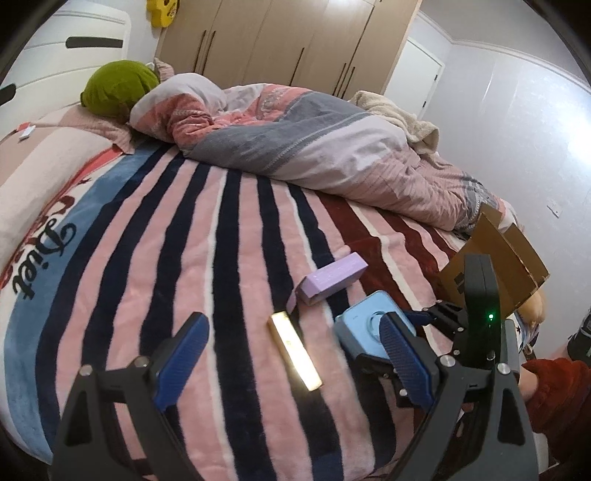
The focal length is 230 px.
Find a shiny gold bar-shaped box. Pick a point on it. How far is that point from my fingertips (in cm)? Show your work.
Where the fingertips would meet: at (294, 309), depth ≈ 13.1 cm
Shiny gold bar-shaped box: at (296, 352), depth ≈ 20.3 cm
Forward = object depth - fingertip depth = 20.3 - 13.1 = 7.2 cm
Right of the fingertips ≈ 0.2 cm
Down from the fingertips ≈ 6.3 cm
Distance = √(forward² + right² + down²) = √(7.2² + 0.2² + 6.3²) = 9.6 cm
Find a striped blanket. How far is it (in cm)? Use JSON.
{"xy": [166, 241], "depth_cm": 26.2}
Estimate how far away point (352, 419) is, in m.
0.17
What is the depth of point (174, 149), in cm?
48.2
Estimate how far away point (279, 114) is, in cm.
57.8
